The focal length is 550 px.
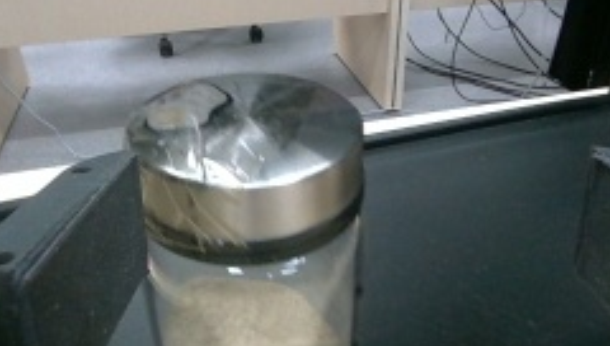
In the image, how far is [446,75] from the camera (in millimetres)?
1939

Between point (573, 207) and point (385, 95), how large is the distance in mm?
1483

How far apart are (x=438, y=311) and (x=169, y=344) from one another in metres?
0.118

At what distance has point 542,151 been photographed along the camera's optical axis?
316 mm

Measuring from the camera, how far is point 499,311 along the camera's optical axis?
0.218 meters

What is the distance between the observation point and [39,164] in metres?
1.518

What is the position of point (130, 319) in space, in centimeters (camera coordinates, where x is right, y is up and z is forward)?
(-6.7, -5.6, 21.6)

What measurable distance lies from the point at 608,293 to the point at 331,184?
54 millimetres

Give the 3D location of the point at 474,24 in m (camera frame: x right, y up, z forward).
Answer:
(0.642, 0.564, 2.038)

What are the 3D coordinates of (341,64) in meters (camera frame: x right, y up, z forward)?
(0.142, 0.414, 2.079)

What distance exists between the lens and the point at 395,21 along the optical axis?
1.554 metres

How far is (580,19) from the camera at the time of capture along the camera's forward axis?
1293 mm

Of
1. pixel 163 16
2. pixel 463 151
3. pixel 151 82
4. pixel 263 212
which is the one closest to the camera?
pixel 263 212

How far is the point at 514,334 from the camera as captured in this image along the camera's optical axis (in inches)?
8.24

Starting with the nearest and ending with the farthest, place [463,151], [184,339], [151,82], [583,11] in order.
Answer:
1. [184,339]
2. [463,151]
3. [583,11]
4. [151,82]

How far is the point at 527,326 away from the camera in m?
0.212

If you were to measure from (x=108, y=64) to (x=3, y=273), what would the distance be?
218.6 centimetres

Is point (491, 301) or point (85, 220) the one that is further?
point (491, 301)

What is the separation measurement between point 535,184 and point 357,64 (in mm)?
1686

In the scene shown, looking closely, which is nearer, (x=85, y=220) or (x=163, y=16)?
(x=85, y=220)

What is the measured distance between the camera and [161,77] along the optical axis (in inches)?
78.65

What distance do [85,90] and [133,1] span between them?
2.105 ft

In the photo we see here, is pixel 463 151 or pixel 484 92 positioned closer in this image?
pixel 463 151
